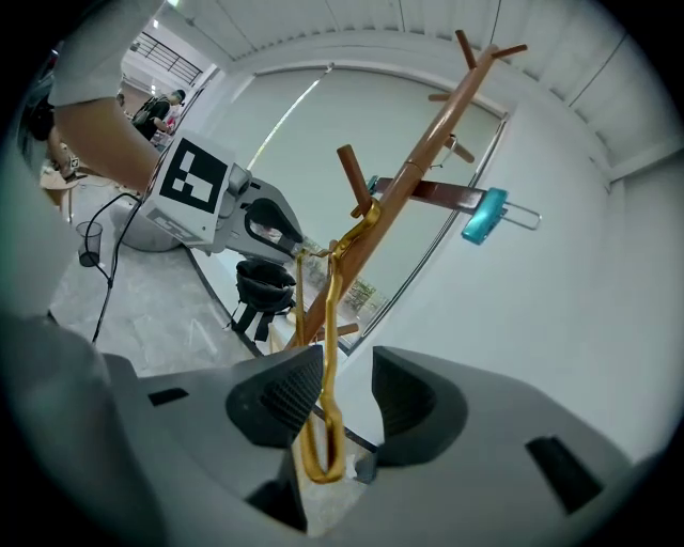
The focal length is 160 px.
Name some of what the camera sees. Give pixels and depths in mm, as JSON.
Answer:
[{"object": "stand", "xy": [418, 160], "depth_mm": 179}]

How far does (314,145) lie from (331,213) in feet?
2.052

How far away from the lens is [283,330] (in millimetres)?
1006

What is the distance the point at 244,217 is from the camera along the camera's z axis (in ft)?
0.550

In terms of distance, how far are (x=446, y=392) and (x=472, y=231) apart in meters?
0.139

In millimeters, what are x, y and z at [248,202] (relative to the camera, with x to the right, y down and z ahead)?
(-111, -75, 163)

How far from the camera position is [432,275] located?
2.259 ft

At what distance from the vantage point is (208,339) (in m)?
0.882

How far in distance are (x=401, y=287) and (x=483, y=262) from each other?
471 mm

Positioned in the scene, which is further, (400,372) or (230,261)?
(230,261)

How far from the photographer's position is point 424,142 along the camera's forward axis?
0.577 ft

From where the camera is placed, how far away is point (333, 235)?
107.7cm

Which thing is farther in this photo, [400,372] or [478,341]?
[478,341]

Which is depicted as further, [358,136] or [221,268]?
[221,268]

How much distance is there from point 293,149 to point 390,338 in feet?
5.222

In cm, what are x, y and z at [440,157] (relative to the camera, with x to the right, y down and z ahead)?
(61.1, -70.1, 82.3)

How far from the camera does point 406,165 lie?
7.29 inches

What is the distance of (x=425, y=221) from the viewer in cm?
88.5
